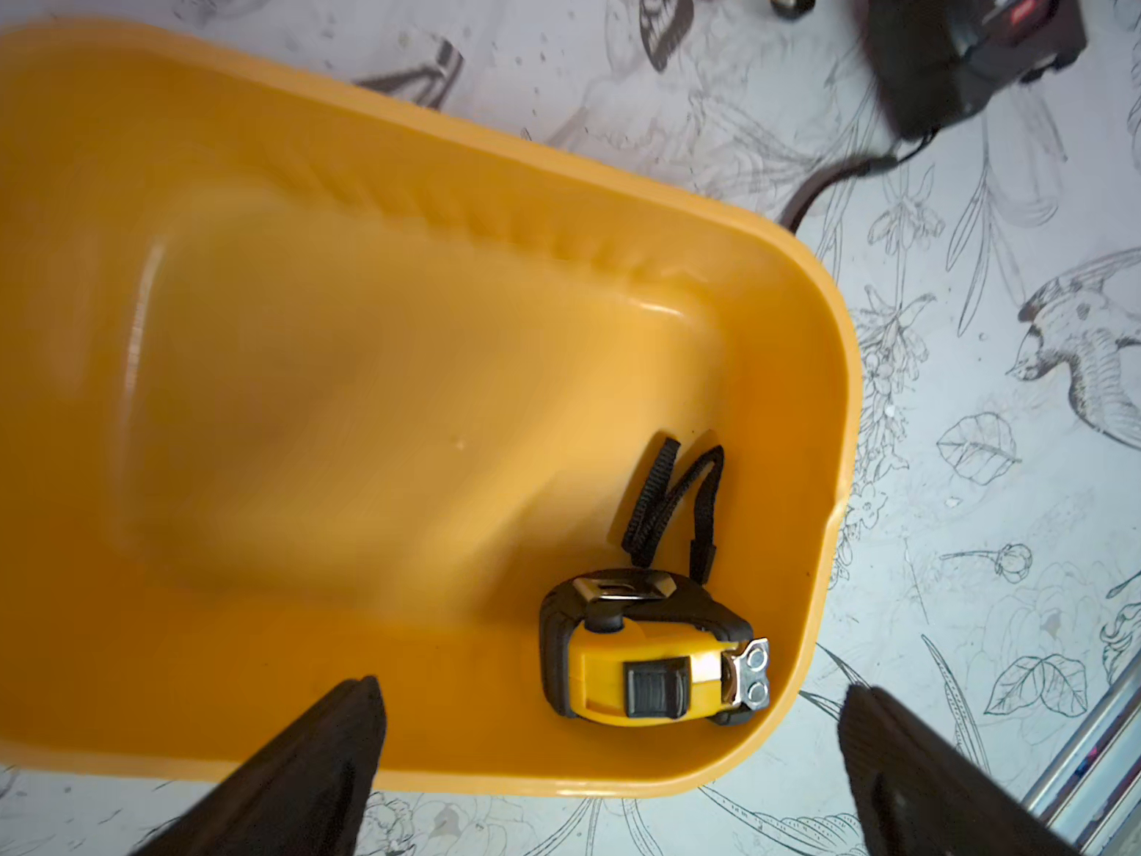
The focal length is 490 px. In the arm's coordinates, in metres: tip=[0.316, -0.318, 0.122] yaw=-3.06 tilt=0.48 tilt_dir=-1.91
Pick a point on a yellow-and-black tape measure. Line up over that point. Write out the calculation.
Yellow-and-black tape measure: at (651, 655)
Spot straight below the gripper: (572, 579)
Error right in the image ~ 0.020 m
Error up in the image ~ -0.013 m
Image right, in the arm's axes = (cos(yaw), sin(yaw)) = (cos(-3.06), sin(-3.06)) = (-0.997, -0.082)
Image up, in the arm's axes = (-sin(yaw), cos(yaw)) = (0.082, -0.997)
Move = error right * image right + error up * image up = 0.020 * (-0.997, -0.082) + (-0.013) * (0.082, -0.997) = (-0.021, 0.011) m
Goal = tip + move = (0.316, -0.318) + (-0.021, 0.011) = (0.295, -0.307) m
Length of the move = sqrt((-0.021)**2 + 0.011**2) = 0.024 m
Lined up before moving (within 0.02 m)? 0.024 >= 0.02, so no
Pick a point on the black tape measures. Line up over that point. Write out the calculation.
Black tape measures: at (963, 53)
Spot straight below the gripper: (572, 579)
Error right in the image ~ 0.143 m
Error up in the image ~ 0.176 m
Image right, in the arm's axes = (cos(yaw), sin(yaw)) = (cos(-3.06), sin(-3.06)) = (-0.997, -0.082)
Image up, in the arm's axes = (-sin(yaw), cos(yaw)) = (0.082, -0.997)
Move = error right * image right + error up * image up = 0.143 * (-0.997, -0.082) + 0.176 * (0.082, -0.997) = (-0.128, -0.187) m
Goal = tip + move = (0.316, -0.318) + (-0.128, -0.187) = (0.188, -0.505) m
Length of the move = sqrt((-0.128)**2 + (-0.187)**2) = 0.227 m
Lined up before moving (within 0.02 m)? 0.227 >= 0.02, so no
